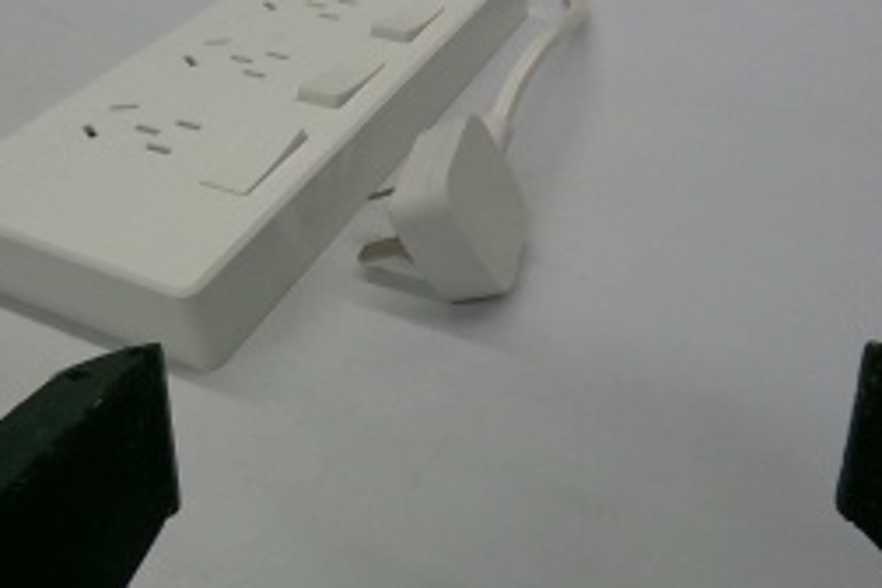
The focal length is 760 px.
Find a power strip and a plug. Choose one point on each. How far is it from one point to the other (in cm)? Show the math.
Power strip: at (145, 215), depth ~ 17.9 cm
Plug: at (456, 204), depth ~ 17.1 cm
Offset in the image plane ~ 7.3 cm
Depth offset = 17.9 - 17.1 = 0.8 cm
Distance = sqrt(offset in the image plane**2 + depth offset**2) = sqrt(7.3**2 + 0.8**2) = 7.3 cm
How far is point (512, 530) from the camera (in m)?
0.147
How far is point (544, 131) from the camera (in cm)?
24.8
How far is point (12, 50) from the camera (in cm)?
29.3
